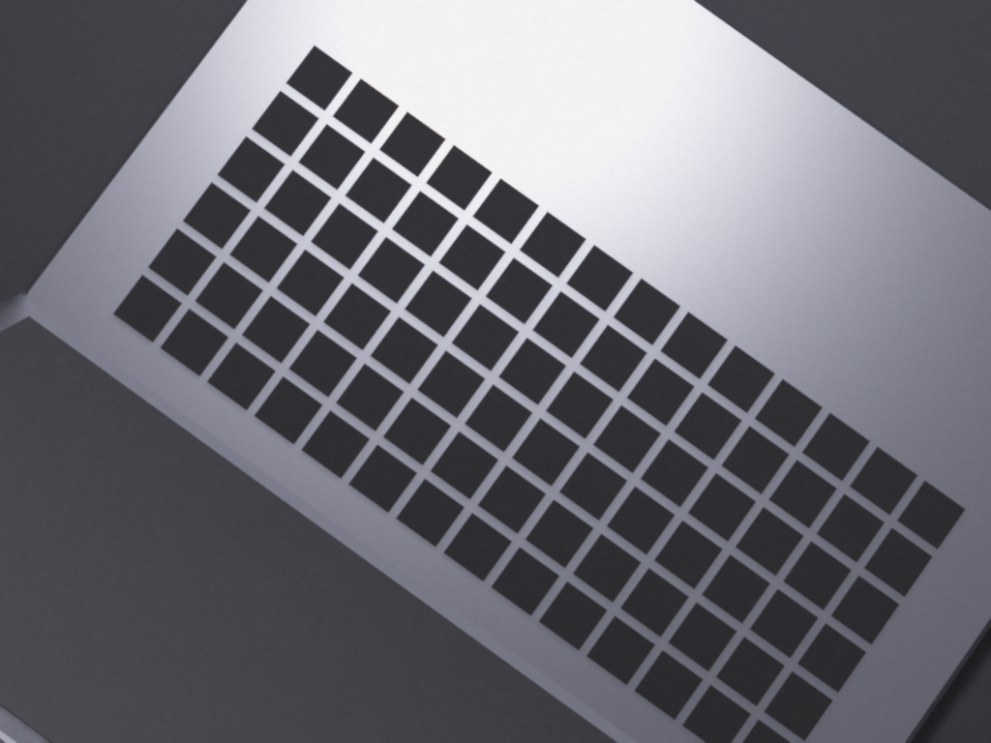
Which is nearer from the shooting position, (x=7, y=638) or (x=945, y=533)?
(x=7, y=638)

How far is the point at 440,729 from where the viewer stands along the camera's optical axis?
615 mm

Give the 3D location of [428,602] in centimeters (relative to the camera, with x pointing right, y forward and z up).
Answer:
(-2.2, 67.6, -7.4)

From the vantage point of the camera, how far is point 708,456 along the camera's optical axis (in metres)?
0.688

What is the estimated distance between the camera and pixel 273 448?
686 mm

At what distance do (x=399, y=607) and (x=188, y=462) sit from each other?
80mm

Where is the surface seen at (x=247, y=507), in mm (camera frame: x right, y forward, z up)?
(-78, 658, -42)

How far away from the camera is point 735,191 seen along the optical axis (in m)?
0.697

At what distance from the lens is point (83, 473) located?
2.030ft

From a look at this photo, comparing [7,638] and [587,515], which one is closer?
[7,638]

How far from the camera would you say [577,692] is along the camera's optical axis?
68.0cm

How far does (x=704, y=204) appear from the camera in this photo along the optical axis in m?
0.697

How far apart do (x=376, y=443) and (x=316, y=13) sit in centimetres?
14.5

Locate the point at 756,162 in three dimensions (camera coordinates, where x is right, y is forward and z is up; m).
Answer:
(0.086, 0.698, 0.069)

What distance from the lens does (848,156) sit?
699 millimetres

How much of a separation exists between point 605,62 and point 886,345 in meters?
0.132

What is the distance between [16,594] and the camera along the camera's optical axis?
1.805ft

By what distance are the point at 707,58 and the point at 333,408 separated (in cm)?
17.0

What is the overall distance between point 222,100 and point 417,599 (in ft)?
0.580

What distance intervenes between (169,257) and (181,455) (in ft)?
0.230
